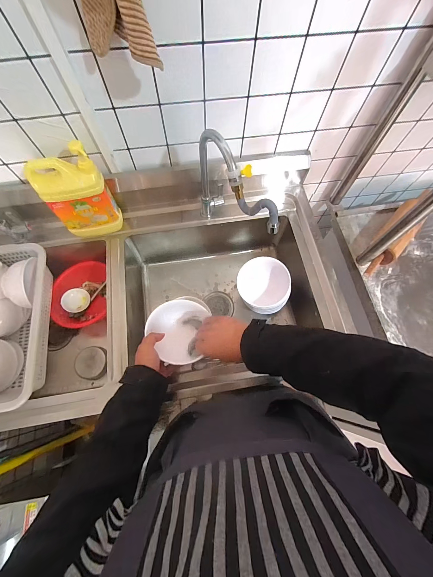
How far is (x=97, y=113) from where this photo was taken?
0.529 meters

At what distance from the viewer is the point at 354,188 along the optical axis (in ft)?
3.134

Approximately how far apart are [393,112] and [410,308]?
55.7 centimetres

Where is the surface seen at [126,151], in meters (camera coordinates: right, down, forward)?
(-0.236, -0.359, 0.634)

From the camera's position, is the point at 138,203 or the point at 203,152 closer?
the point at 203,152

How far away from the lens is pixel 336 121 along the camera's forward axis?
657mm

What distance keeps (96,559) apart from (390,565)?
0.723ft

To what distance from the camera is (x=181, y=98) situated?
21.16 inches

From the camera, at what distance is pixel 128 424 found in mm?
395

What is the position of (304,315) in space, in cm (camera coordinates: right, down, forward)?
(28.2, 8.6, 77.6)

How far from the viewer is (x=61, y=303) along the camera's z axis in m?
0.796

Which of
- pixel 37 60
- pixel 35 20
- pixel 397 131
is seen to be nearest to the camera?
pixel 35 20

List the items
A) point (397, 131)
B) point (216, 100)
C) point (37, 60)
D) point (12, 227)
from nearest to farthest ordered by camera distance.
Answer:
point (37, 60) < point (216, 100) < point (12, 227) < point (397, 131)

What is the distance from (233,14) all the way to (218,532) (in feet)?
2.329

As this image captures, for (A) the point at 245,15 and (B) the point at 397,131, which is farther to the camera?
(B) the point at 397,131

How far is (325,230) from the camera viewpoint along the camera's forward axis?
0.953 meters

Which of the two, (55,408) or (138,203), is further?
(55,408)

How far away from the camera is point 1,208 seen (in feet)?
2.197

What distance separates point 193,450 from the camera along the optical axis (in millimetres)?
332

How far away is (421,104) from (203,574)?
102.9 cm

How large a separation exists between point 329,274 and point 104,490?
0.656 m

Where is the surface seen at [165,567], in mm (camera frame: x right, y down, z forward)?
(-39, 212, 185)

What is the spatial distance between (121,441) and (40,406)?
2.908 ft
